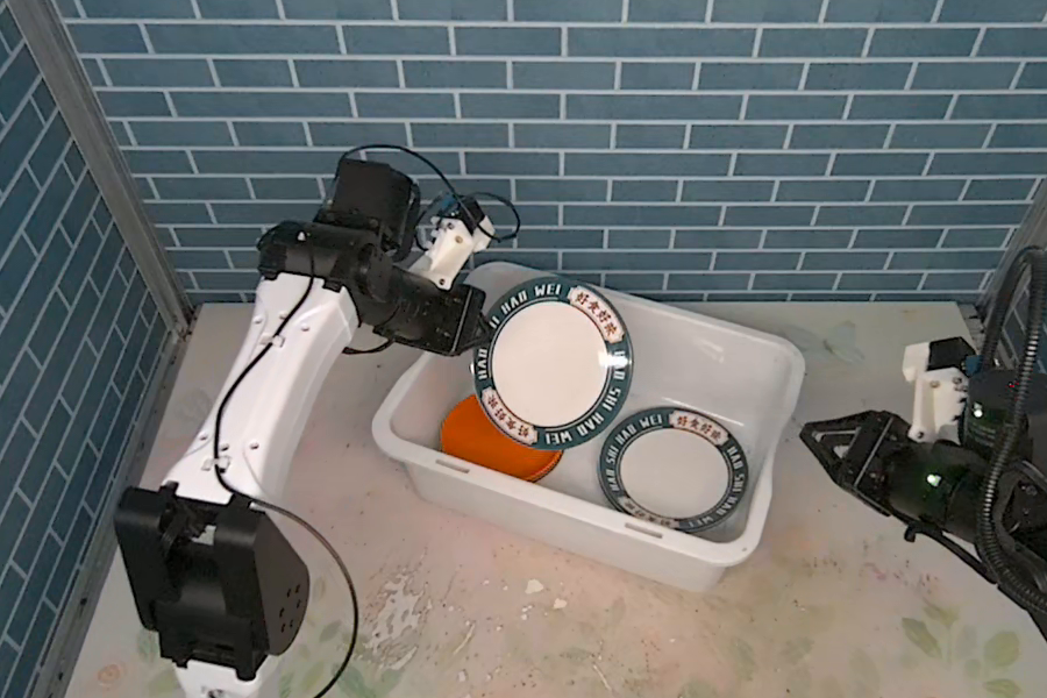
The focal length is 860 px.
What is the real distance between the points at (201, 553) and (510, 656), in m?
0.43
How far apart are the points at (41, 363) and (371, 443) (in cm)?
38.0
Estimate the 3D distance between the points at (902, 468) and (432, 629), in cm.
53.1
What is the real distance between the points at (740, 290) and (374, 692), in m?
0.76
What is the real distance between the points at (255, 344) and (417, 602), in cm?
45.6
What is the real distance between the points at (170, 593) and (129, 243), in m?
0.77
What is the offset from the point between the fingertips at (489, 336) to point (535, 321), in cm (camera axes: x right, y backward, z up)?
4.7, -1.2, 1.6
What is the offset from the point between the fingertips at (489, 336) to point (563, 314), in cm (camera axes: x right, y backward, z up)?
7.6, -3.5, 2.5
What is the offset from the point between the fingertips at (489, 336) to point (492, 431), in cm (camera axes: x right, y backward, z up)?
0.4, 0.1, -9.6
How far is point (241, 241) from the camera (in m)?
1.18
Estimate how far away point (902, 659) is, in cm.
91.8
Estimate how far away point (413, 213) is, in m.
0.76
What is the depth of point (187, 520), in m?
0.55
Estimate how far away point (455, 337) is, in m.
0.76
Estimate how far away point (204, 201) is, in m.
1.13
